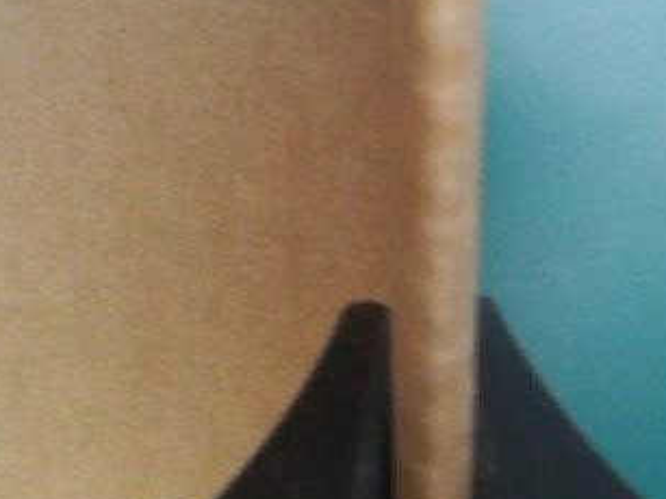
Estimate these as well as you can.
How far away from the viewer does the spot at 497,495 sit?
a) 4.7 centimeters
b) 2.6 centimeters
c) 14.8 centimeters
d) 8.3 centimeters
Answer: d
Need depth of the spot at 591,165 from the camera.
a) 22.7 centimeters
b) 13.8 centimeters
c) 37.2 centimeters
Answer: a
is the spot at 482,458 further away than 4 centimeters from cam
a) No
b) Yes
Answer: b
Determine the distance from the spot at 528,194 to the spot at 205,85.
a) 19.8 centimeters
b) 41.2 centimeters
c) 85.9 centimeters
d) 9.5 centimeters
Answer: d
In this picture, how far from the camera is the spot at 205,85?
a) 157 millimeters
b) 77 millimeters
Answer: a
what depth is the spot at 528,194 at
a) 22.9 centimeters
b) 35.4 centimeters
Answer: a
